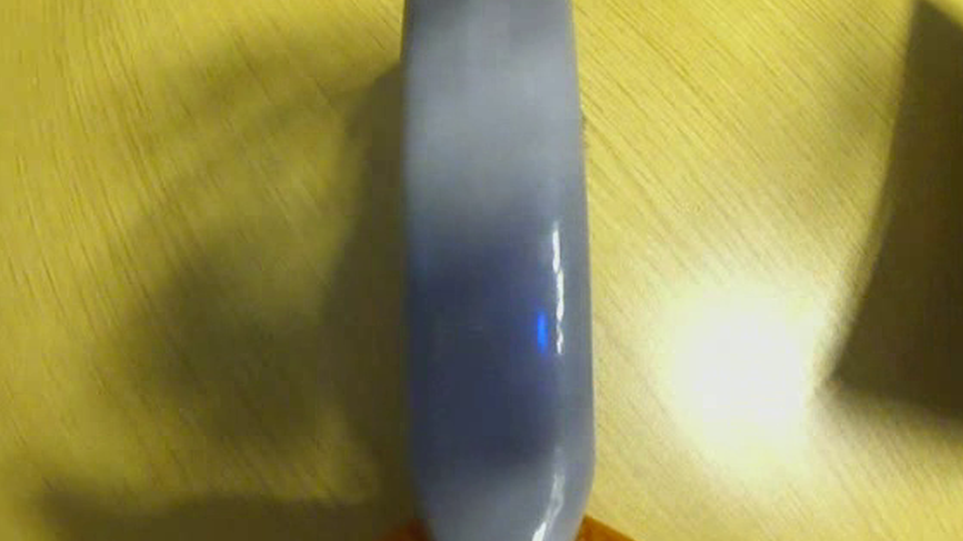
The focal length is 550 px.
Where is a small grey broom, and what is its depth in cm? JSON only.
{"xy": [497, 274], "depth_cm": 9.3}
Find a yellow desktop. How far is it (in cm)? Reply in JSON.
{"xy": [130, 207], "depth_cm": 14.0}
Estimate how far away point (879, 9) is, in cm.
15.7
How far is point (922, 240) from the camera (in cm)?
14.5
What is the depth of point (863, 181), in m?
0.146
